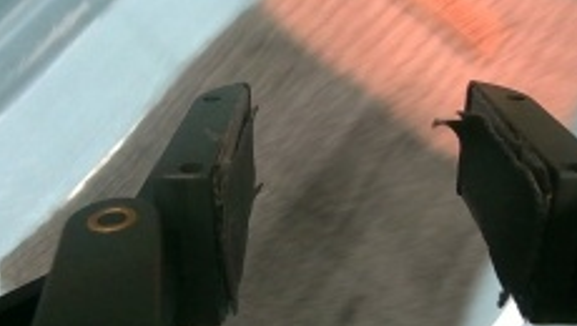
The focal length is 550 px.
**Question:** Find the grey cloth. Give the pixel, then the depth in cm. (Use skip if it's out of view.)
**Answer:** (x=332, y=252), 14.4 cm

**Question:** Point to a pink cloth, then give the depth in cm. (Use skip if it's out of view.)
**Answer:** (x=432, y=13), 13.4 cm

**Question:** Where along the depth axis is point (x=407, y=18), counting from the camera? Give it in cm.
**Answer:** 13.4 cm.

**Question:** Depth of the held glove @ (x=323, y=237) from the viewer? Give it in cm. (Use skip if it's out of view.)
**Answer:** skip

